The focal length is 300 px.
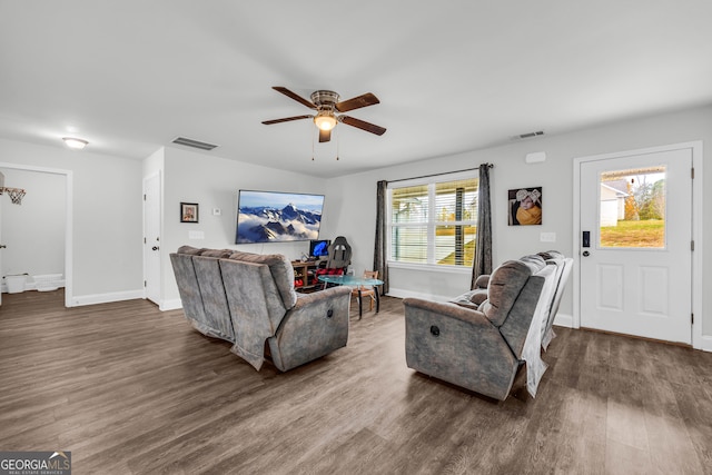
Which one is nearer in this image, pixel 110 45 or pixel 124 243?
pixel 110 45

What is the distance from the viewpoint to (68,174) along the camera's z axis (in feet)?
15.6

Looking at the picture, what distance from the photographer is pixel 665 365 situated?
8.96 ft

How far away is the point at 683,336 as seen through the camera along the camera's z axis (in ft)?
10.5

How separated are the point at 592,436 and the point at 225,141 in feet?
15.8

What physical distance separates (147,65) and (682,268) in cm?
537

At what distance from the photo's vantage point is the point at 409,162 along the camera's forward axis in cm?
546

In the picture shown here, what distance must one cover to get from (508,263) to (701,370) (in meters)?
2.25

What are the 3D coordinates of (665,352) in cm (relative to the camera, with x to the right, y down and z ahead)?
(310, 115, 304)

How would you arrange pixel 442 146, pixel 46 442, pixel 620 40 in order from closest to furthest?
1. pixel 46 442
2. pixel 620 40
3. pixel 442 146

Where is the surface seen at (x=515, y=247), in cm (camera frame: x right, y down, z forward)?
(225, 14, 430)

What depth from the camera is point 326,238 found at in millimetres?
6973

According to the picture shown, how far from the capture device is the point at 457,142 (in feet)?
14.0

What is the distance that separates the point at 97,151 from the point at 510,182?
637cm

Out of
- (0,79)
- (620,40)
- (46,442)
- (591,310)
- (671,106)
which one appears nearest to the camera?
(46,442)

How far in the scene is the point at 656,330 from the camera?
3.33 meters

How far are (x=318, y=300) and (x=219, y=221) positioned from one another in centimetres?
334

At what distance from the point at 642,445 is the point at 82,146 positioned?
641cm

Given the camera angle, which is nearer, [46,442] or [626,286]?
[46,442]

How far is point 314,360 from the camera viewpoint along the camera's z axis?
2830mm

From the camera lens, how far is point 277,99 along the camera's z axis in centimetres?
292

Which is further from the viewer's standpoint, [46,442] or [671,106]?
[671,106]

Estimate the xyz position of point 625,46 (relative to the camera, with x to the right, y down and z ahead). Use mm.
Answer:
(1837, -1303, 2072)
